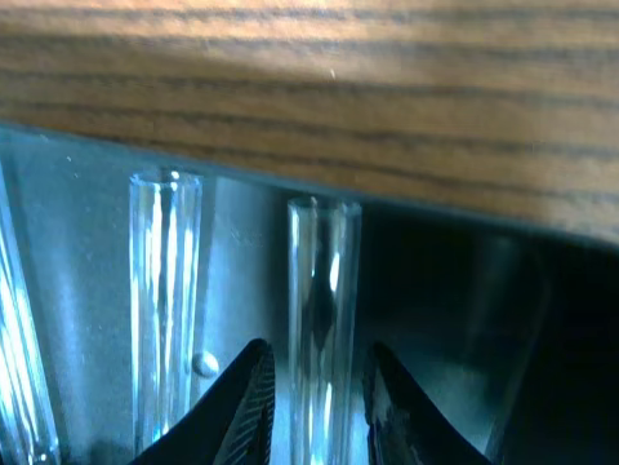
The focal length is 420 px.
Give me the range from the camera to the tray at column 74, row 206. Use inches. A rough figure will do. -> 5
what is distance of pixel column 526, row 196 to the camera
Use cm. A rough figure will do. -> 10
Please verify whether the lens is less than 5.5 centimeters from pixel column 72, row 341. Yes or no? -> No
